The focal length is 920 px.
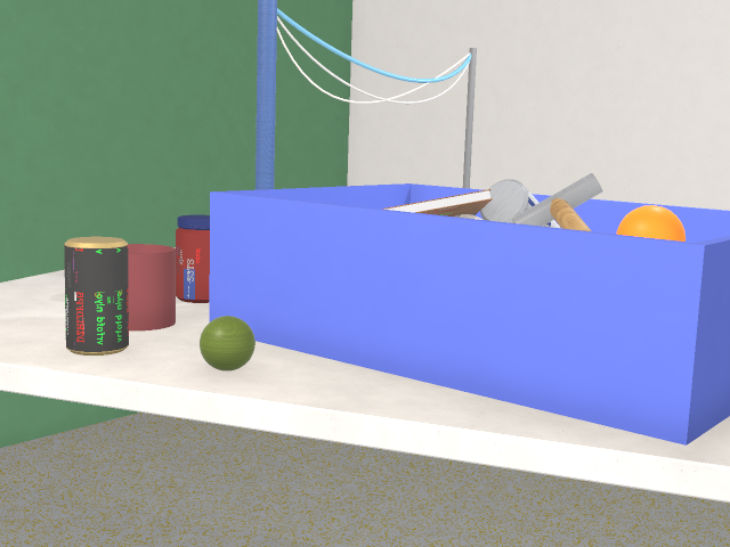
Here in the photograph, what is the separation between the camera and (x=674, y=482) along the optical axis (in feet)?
2.424

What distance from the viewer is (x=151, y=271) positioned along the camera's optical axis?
1.121m

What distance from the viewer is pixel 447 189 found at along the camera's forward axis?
136.5 centimetres

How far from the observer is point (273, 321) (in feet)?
3.517

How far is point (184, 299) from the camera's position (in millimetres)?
1307

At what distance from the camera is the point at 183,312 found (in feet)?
4.070

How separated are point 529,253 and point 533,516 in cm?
216.8

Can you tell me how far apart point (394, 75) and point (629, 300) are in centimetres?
81.7

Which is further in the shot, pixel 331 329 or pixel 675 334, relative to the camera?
pixel 331 329

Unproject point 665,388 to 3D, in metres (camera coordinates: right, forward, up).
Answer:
(0.255, 0.777, -0.097)

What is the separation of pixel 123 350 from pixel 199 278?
27.9 cm

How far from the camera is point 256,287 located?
1084 mm

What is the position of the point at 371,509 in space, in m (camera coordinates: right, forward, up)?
(0.020, 2.861, -0.732)

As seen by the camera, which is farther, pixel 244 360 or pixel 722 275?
pixel 244 360

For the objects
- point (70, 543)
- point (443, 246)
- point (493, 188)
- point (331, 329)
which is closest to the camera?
point (443, 246)

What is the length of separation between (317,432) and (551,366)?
0.731 feet

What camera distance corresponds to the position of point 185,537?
264.2 centimetres
